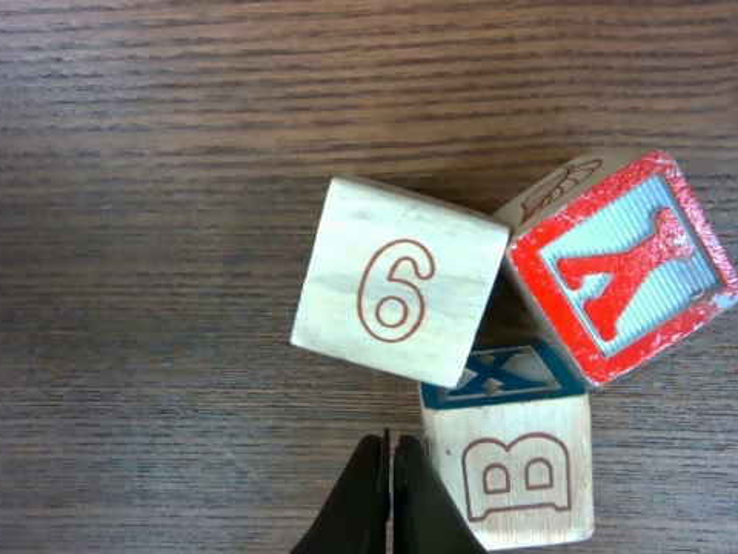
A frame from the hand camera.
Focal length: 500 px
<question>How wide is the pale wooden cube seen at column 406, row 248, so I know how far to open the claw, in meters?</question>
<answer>about 0.030 meters</answer>
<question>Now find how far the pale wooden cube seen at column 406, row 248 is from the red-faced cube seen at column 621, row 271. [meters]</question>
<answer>about 0.035 meters</answer>
